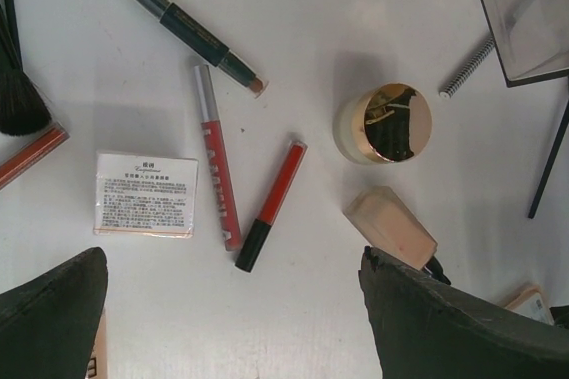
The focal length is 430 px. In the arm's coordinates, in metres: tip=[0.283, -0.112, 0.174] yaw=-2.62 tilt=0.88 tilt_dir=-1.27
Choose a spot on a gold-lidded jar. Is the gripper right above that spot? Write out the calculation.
Gold-lidded jar: pixel (383, 124)
Going straight down, the gripper lands at: (187, 231)
Gap right in the image ≈ 0.138 m
Gap up in the image ≈ 0.069 m
Image right, in the arm's axes = (cos(yaw), sin(yaw)) = (cos(-2.62), sin(-2.62)) = (-0.867, -0.498)
Image up, in the arm's axes = (-sin(yaw), cos(yaw)) = (0.498, -0.867)
Move = gap right × image right + gap up × image up = 0.138 × (-0.867, -0.498) + 0.069 × (0.498, -0.867) = (-0.085, -0.129) m
Goal = tip + move = (0.283, -0.112) + (-0.085, -0.129) = (0.198, -0.241) m
Distance to move = √((-0.085)² + (-0.129)²) = 0.154 m
Lined up (within 0.02 m)? 0.154 ≥ 0.02, so no
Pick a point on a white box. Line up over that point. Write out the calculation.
White box: pixel (145, 184)
Going straight down, the gripper lands at: (187, 231)
Gap right in the image ≈ -0.024 m
Gap up in the image ≈ 0.028 m
Image right, in the arm's axes = (cos(yaw), sin(yaw)) = (cos(-2.62), sin(-2.62)) = (-0.867, -0.498)
Image up, in the arm's axes = (-sin(yaw), cos(yaw)) = (0.498, -0.867)
Move = gap right × image right + gap up × image up = -0.024 × (-0.867, -0.498) + 0.028 × (0.498, -0.867) = (0.035, -0.012) m
Goal = tip + move = (0.283, -0.112) + (0.035, -0.012) = (0.318, -0.124) m
Distance to move = √(0.035² + (-0.012)²) = 0.037 m
Lined up before moving (within 0.02 m)? 0.037 ≥ 0.02, so no
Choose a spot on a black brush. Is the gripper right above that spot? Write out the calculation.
Black brush: pixel (18, 111)
Going straight down, the gripper lands at: (187, 231)
Gap right in the image ≈ -0.099 m
Gap up in the image ≈ 0.074 m
Image right, in the arm's axes = (cos(yaw), sin(yaw)) = (cos(-2.62), sin(-2.62)) = (-0.867, -0.498)
Image up, in the arm's axes = (-sin(yaw), cos(yaw)) = (0.498, -0.867)
Move = gap right × image right + gap up × image up = -0.099 × (-0.867, -0.498) + 0.074 × (0.498, -0.867) = (0.123, -0.015) m
Goal = tip + move = (0.283, -0.112) + (0.123, -0.015) = (0.406, -0.127) m
Distance to move = √(0.123² + (-0.015)²) = 0.124 m
Lined up (within 0.02 m)? 0.124 ≥ 0.02, so no
